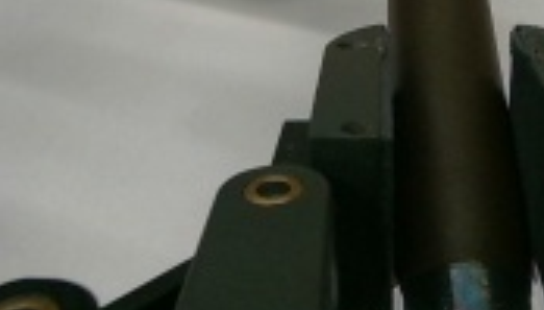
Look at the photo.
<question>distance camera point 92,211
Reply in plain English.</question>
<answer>From the viewpoint of this photo, point 92,211 is 248 millimetres away.</answer>
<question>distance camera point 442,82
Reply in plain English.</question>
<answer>From the viewpoint of this photo, point 442,82 is 95 millimetres away.</answer>
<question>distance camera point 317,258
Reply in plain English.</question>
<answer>From the viewpoint of this photo, point 317,258 is 63 millimetres away.</answer>
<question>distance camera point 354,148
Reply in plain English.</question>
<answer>From the viewpoint of this photo, point 354,148 is 75 millimetres away.</answer>
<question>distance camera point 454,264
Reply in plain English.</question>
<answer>From the viewpoint of this photo, point 454,264 is 80 millimetres away.</answer>
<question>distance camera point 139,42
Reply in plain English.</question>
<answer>From the viewpoint of this photo, point 139,42 is 306 millimetres away.</answer>
